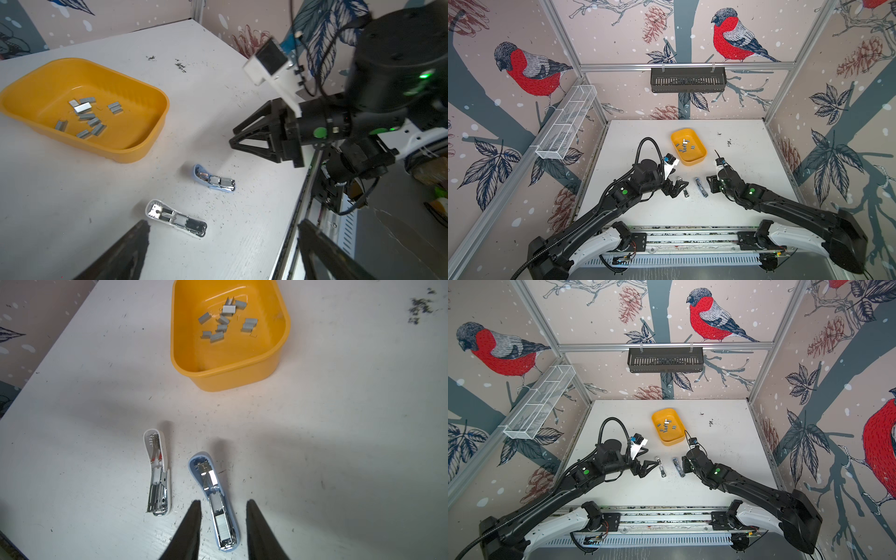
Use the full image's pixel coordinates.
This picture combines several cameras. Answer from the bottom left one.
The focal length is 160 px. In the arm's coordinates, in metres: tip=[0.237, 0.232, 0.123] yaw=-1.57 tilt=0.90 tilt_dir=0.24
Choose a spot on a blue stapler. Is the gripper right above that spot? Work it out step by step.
Blue stapler: at (210, 473)
Going straight down, the gripper lands at: (248, 497)
Gap right in the image ≈ -0.039 m
Gap up in the image ≈ 0.025 m
Image right, in the arm's axes = (cos(yaw), sin(yaw)) = (cos(-1.57), sin(-1.57)) = (0.001, -1.000)
Image up, in the arm's axes = (-sin(yaw), cos(yaw)) = (1.000, 0.001)
Move = gap right · image right + gap up · image up = -0.039 · (0.001, -1.000) + 0.025 · (1.000, 0.001) = (0.025, 0.039) m
Target = tip + move = (0.237, 0.232) + (0.025, 0.039) = (0.262, 0.271) m
Distance to move = √(0.025² + 0.039²) = 0.046 m
Lined up (within 0.02 m)? 0.046 ≥ 0.02, so no
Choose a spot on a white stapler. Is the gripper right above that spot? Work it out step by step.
White stapler: at (158, 469)
Going straight down, the gripper lands at: (248, 497)
Gap right in the image ≈ -0.121 m
Gap up in the image ≈ 0.034 m
Image right, in the arm's axes = (cos(yaw), sin(yaw)) = (cos(-1.57), sin(-1.57)) = (0.001, -1.000)
Image up, in the arm's axes = (-sin(yaw), cos(yaw)) = (1.000, 0.001)
Move = gap right · image right + gap up · image up = -0.121 · (0.001, -1.000) + 0.034 · (1.000, 0.001) = (0.034, 0.121) m
Target = tip + move = (0.237, 0.232) + (0.034, 0.121) = (0.271, 0.353) m
Distance to move = √(0.034² + 0.121²) = 0.126 m
Lined up (within 0.02 m)? 0.126 ≥ 0.02, so no
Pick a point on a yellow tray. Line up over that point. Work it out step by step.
Yellow tray: at (230, 379)
Going straight down, the gripper lands at: (248, 497)
Gap right in the image ≈ -0.009 m
Gap up in the image ≈ 0.141 m
Image right, in the arm's axes = (cos(yaw), sin(yaw)) = (cos(-1.57), sin(-1.57)) = (0.001, -1.000)
Image up, in the arm's axes = (-sin(yaw), cos(yaw)) = (1.000, 0.001)
Move = gap right · image right + gap up · image up = -0.009 · (0.001, -1.000) + 0.141 · (1.000, 0.001) = (0.141, 0.009) m
Target = tip + move = (0.237, 0.232) + (0.141, 0.009) = (0.378, 0.241) m
Distance to move = √(0.141² + 0.009²) = 0.141 m
Already lined up (within 0.02 m)? 0.141 ≥ 0.02, so no
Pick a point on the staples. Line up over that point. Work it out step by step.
Staples: at (224, 321)
Going straight down, the gripper lands at: (248, 497)
Gap right in the image ≈ -0.024 m
Gap up in the image ≈ 0.290 m
Image right, in the arm's axes = (cos(yaw), sin(yaw)) = (cos(-1.57), sin(-1.57)) = (0.001, -1.000)
Image up, in the arm's axes = (-sin(yaw), cos(yaw)) = (1.000, 0.001)
Move = gap right · image right + gap up · image up = -0.024 · (0.001, -1.000) + 0.290 · (1.000, 0.001) = (0.290, 0.024) m
Target = tip + move = (0.237, 0.232) + (0.290, 0.024) = (0.527, 0.256) m
Distance to move = √(0.290² + 0.024²) = 0.291 m
Already lined up (within 0.02 m)? 0.291 ≥ 0.02, so no
